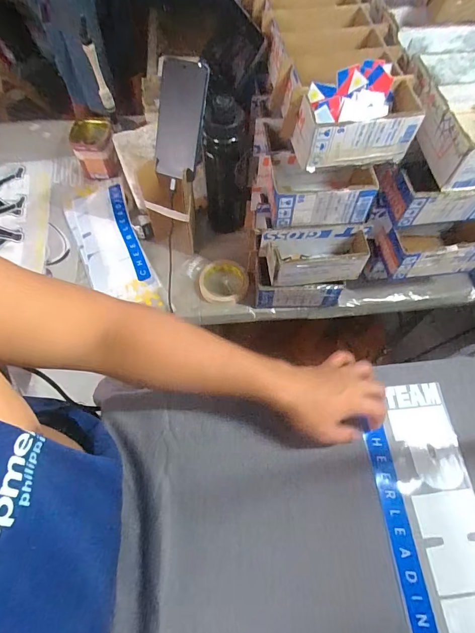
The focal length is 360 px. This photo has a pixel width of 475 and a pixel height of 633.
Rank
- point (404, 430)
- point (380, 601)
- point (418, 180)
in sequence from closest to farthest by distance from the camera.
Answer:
1. point (380, 601)
2. point (404, 430)
3. point (418, 180)

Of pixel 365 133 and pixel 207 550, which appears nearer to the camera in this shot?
pixel 207 550

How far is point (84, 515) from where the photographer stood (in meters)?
0.314

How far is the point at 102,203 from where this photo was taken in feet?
2.624

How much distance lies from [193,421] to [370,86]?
20.50 inches

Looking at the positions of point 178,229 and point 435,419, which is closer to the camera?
point 435,419

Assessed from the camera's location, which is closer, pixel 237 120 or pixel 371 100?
pixel 371 100

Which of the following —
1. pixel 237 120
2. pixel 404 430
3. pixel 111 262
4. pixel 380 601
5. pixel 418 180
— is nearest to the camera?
pixel 380 601

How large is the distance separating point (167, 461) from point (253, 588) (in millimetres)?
168

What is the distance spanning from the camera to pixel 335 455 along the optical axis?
45.4 cm

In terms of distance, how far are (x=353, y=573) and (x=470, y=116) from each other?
65.2 cm

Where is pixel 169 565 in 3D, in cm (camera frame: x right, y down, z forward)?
(-7.6, 28.1, 40.7)

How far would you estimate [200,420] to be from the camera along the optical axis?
1.558 feet

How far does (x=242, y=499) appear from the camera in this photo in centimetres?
43.7

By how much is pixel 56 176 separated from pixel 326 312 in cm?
71.9

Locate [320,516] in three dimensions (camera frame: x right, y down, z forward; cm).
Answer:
(9.8, 23.6, 42.6)

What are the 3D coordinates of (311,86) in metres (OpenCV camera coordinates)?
(0.101, -0.314, 0.493)

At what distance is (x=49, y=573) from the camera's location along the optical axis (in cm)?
26.0

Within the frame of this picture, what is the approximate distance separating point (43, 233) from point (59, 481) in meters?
0.688

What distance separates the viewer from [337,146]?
0.500 meters

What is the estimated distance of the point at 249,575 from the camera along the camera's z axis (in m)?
0.402

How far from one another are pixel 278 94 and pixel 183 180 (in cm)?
20.3

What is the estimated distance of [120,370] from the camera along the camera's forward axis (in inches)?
14.79
